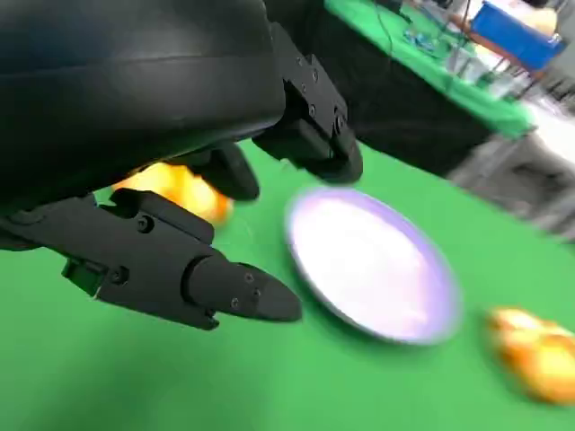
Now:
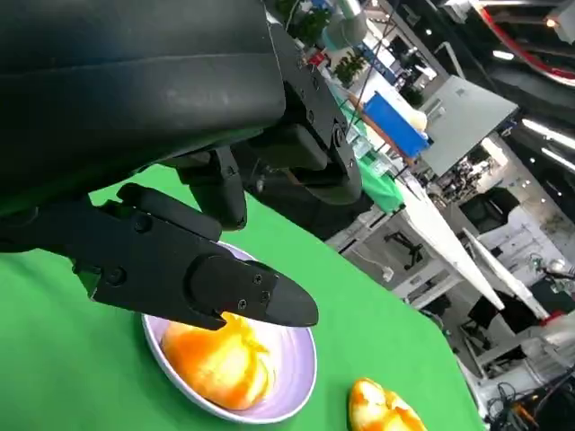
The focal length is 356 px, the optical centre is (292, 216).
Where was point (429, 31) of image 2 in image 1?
out of view
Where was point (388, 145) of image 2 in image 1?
[507, 61]
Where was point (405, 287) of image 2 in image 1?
[546, 220]
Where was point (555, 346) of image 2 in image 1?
out of view
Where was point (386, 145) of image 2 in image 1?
[505, 61]
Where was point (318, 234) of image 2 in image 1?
[439, 174]
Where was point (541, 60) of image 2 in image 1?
out of view
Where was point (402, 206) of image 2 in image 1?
[533, 128]
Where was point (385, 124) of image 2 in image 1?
[501, 37]
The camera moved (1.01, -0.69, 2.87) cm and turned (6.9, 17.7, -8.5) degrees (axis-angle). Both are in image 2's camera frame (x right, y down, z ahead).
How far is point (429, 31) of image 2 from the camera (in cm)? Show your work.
Same point in image 1: out of view, so can't triangulate
Estimated depth ≈ 531.0 cm
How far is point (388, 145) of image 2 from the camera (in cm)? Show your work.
Same point in image 1: (507, 61)
Lens distortion: small
Without the rotation = (507, 61) rotated by (-6.9, -17.7, 8.5) degrees = (386, 146)
Disparity in x = 386 − 388 = -2 px, too small to triangulate
Estimated depth ≈ 110.8 cm
